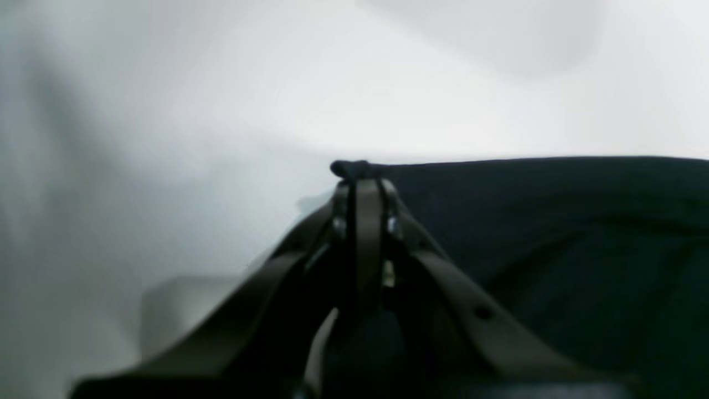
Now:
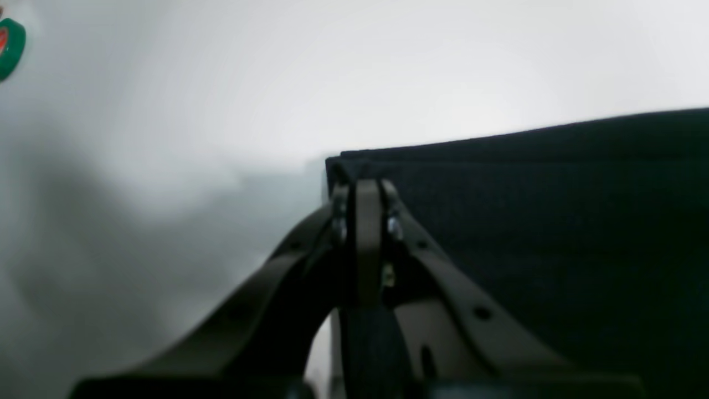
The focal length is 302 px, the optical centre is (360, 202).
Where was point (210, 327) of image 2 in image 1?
on the gripper
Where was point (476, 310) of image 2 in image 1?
on the gripper
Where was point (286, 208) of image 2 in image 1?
out of view
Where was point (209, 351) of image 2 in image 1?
on the gripper
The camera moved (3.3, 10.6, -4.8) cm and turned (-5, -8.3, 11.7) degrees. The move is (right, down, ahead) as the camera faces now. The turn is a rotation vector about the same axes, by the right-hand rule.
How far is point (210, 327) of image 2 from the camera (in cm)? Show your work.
Same point in image 1: it moves with the camera, so can't triangulate
Depth by eye ≈ 5.8 cm
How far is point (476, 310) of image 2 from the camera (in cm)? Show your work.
Same point in image 1: it moves with the camera, so can't triangulate
Depth by eye ≈ 6.4 cm
